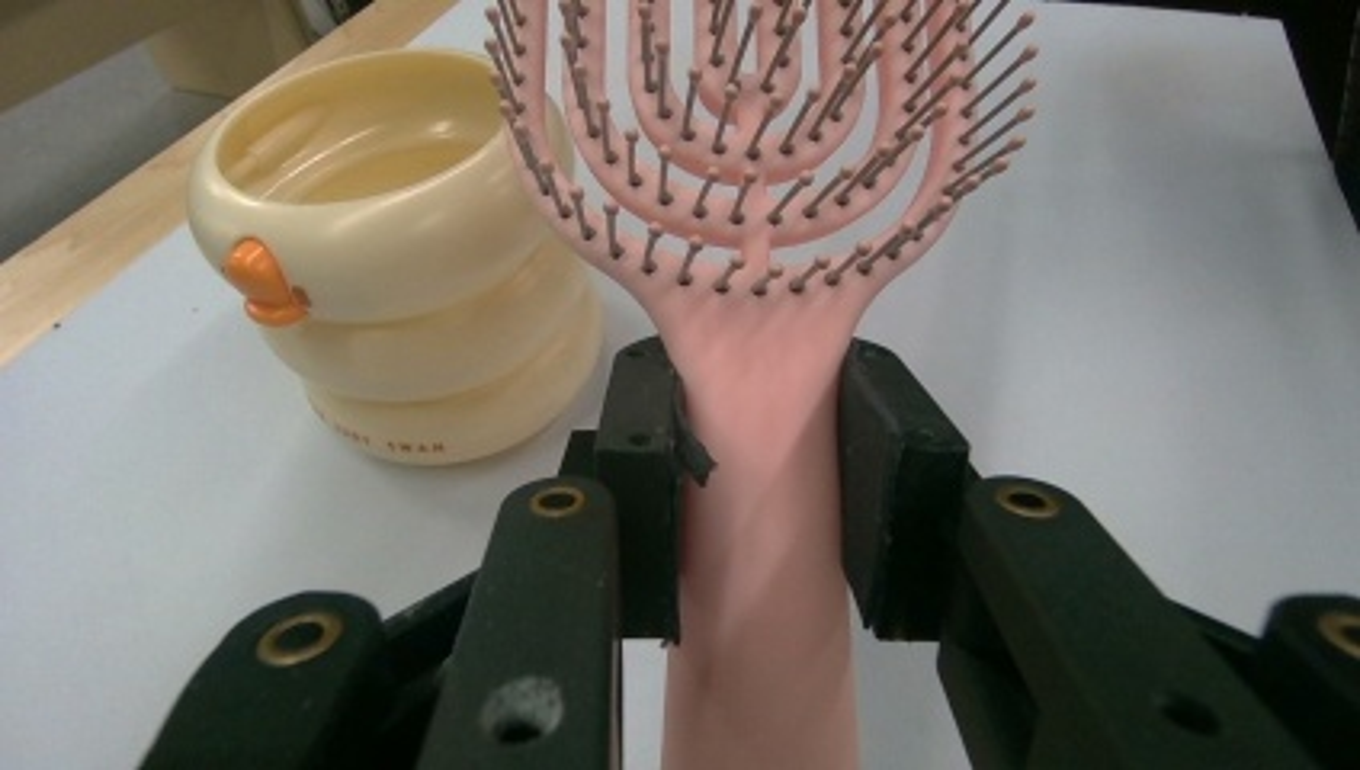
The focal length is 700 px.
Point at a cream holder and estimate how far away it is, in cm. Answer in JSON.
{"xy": [421, 303], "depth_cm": 17.6}
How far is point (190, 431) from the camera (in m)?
0.25
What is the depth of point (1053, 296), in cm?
26.9
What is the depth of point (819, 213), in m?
0.09
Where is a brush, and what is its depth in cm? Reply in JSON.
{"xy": [720, 139], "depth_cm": 8.6}
